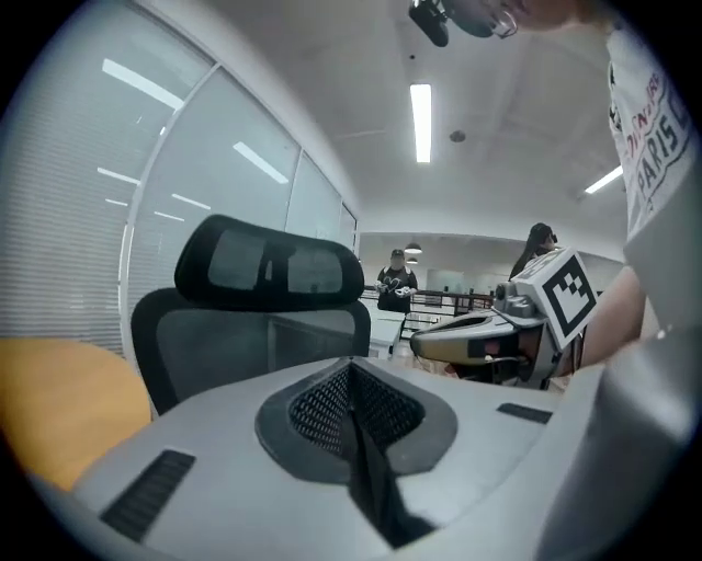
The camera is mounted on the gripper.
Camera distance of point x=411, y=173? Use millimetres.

About 2860 millimetres.

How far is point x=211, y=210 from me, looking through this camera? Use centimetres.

Its depth is about 73.5 centimetres.

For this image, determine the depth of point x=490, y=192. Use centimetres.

237.4 centimetres or so.

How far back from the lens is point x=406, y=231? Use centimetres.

The depth is 300.1 centimetres.

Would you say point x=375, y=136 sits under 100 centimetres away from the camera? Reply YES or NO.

NO

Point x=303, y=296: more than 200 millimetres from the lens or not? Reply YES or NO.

YES

